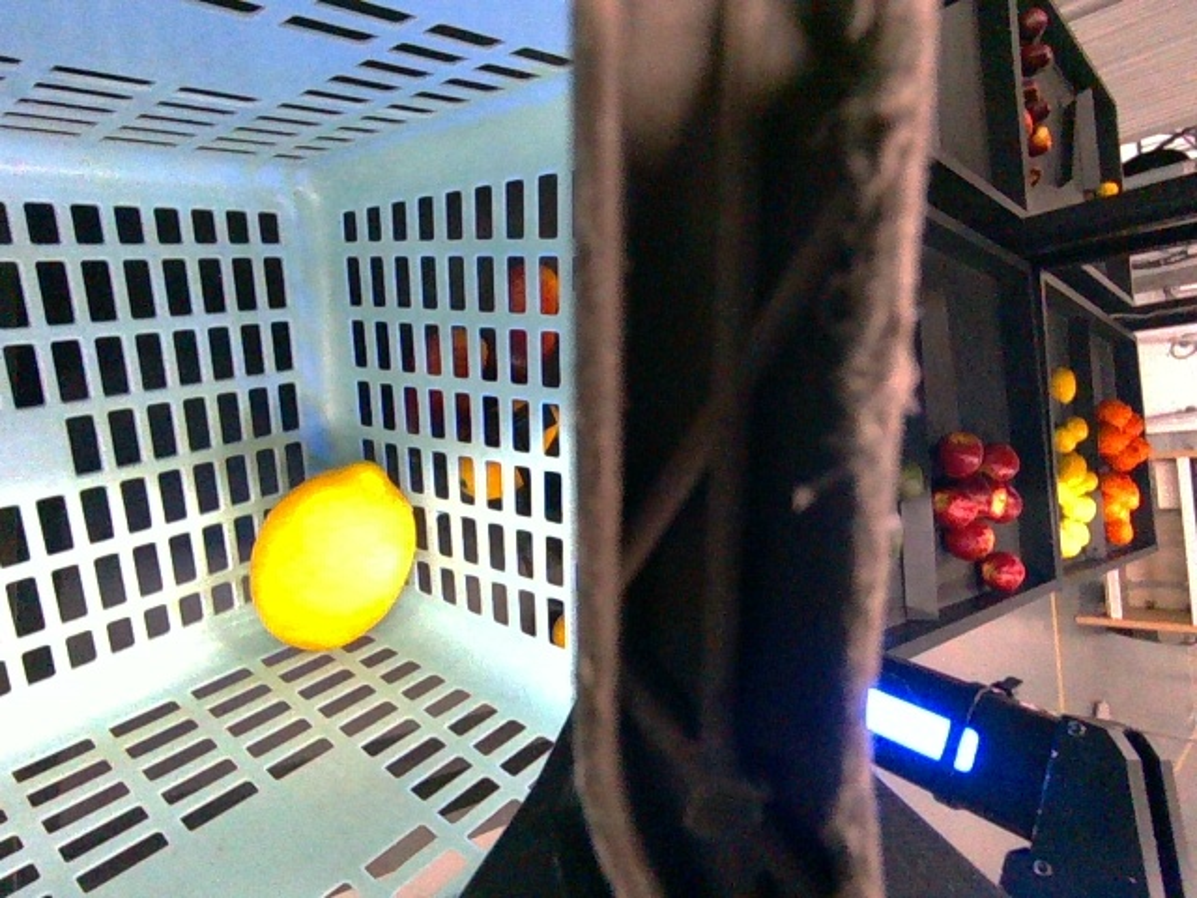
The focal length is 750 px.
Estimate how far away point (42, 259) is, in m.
0.25
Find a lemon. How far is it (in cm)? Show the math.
Position in the image: (331, 558)
Endpoints: (257, 614), (409, 501)
Apparent size = sqrt((409 - 257)**2 + (614 - 501)**2) = 189 px
True size ~ 7.6 cm
Distance from the camera = focal length * true size / apparent size = 750 * 7.6 / 189 = 30.2 cm
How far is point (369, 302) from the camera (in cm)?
31.4
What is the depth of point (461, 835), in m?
0.23
